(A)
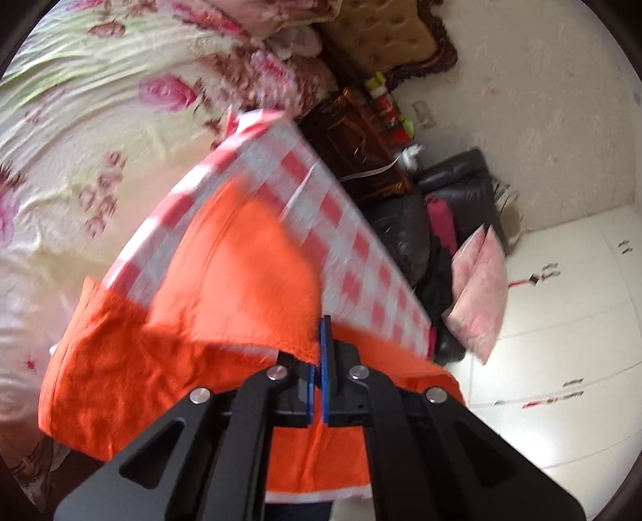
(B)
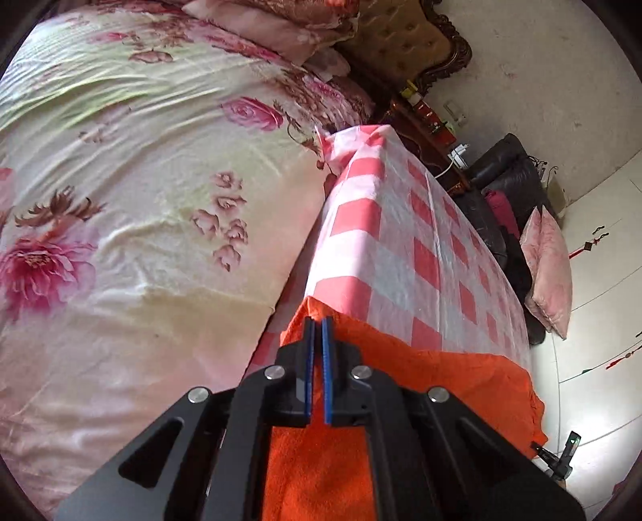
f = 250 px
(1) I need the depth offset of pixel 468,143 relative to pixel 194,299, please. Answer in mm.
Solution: About 954 millimetres.
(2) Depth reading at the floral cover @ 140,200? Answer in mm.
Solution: About 223 millimetres.
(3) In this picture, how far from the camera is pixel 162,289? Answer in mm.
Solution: About 208 millimetres.
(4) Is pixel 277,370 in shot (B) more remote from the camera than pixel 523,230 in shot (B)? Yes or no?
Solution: No.
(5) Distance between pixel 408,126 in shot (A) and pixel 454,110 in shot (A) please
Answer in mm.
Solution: About 338 millimetres.
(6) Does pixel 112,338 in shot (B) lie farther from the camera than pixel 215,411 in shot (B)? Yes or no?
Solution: Yes.
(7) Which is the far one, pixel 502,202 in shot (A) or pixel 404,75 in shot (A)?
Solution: Pixel 502,202 in shot (A).
